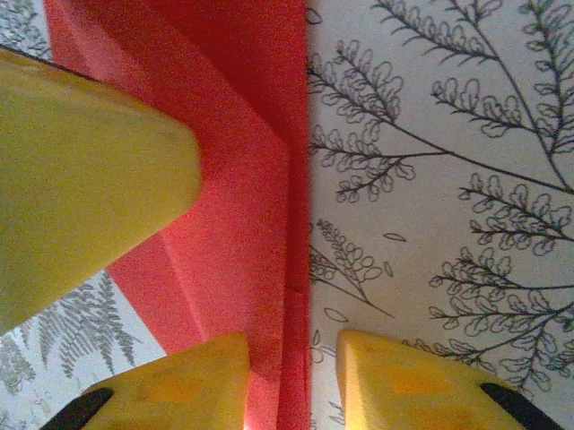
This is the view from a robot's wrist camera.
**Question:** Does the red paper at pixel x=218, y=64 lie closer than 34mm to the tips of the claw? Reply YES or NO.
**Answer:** NO

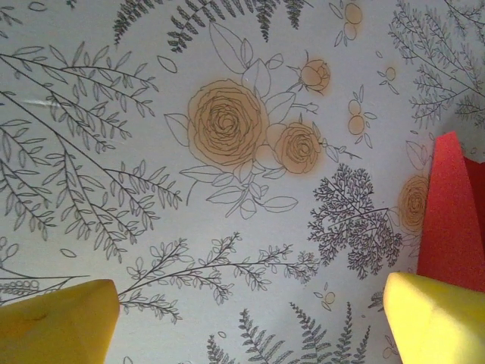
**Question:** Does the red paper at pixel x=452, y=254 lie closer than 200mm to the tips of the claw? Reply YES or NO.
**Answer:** YES

